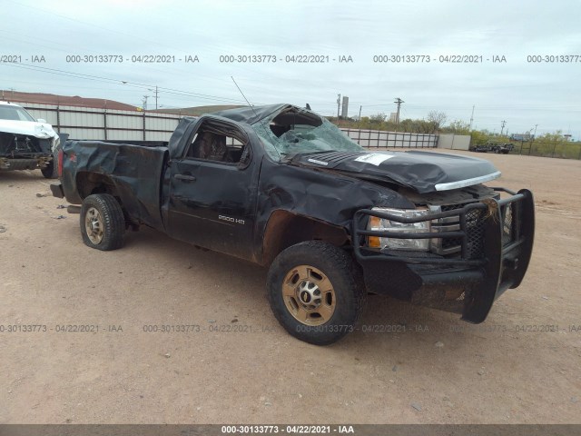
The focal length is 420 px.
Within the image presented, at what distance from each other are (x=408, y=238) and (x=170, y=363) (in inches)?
76.0

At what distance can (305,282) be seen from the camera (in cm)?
332

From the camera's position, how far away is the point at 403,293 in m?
2.91

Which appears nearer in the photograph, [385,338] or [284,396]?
[284,396]

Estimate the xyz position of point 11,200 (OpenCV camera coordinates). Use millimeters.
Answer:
(-5653, -358, 8453)

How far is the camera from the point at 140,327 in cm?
355

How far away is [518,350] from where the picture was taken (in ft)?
11.3

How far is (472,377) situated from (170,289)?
294 cm

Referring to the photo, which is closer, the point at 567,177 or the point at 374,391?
the point at 374,391

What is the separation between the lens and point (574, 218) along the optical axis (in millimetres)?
9398

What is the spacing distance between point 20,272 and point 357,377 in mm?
3830

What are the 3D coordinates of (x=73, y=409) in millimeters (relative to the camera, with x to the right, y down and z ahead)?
(-1313, 1159, 2531)

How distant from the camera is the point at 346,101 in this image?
167 ft

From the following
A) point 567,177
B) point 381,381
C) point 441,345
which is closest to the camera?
point 381,381

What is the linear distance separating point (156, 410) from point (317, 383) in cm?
106

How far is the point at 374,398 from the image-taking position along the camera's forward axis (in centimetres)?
277

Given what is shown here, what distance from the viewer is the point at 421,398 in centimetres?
280

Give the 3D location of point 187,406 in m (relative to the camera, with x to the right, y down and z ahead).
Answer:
(-0.65, 1.18, 2.61)

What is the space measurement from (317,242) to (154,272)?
234 cm

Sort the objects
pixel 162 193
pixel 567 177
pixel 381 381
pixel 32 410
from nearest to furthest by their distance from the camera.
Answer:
pixel 32 410 < pixel 381 381 < pixel 162 193 < pixel 567 177

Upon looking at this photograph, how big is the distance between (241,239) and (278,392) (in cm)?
146

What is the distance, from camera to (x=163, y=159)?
4508mm

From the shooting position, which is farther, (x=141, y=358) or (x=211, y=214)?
(x=211, y=214)
